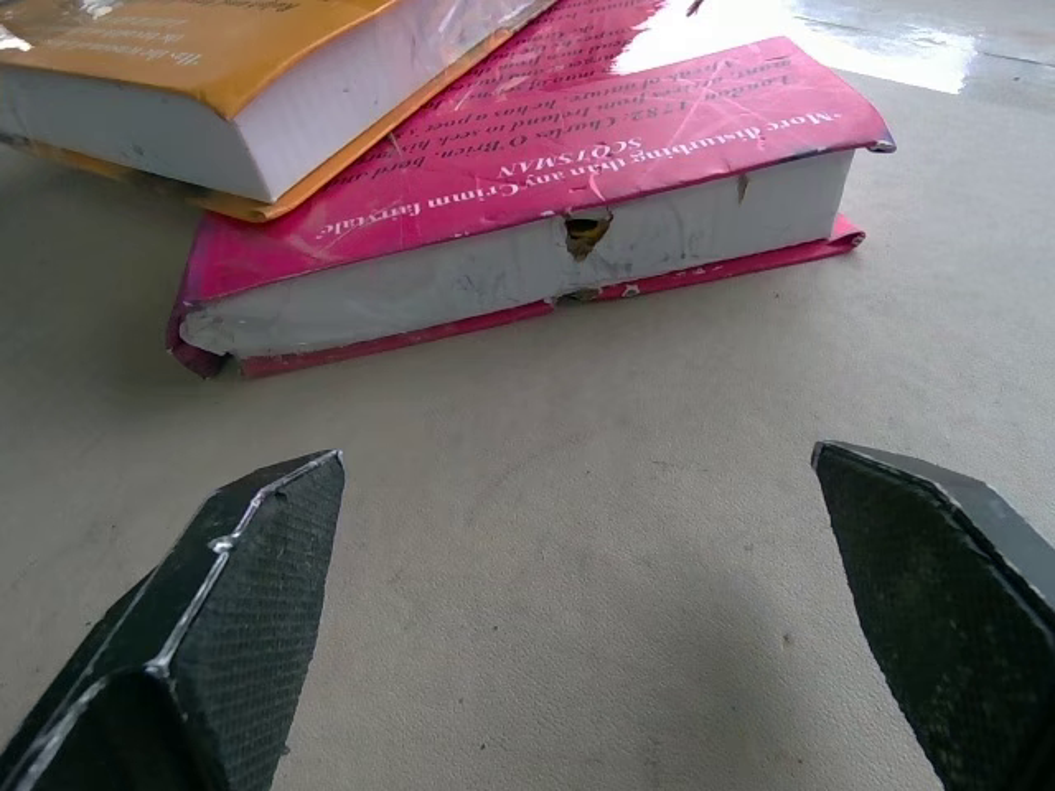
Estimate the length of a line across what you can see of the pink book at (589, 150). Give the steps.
True size ≈ 15.8 cm
Opposite edges: (198, 233), (857, 94)
Size in pixels = √((857 - 198)² + (233 - 94)²) = 673 px
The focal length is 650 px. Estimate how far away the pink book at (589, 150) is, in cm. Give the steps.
Distance = focal length × true size / size in pixels = 650 × 15.8 / 673 = 15.3 cm
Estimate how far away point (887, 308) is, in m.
0.148
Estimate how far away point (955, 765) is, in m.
0.068
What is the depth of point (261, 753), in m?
0.069
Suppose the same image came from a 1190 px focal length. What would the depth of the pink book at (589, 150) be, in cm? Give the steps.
Distance = focal length × true size / size in pixels = 1190 × 15.8 / 673 = 27.9 cm
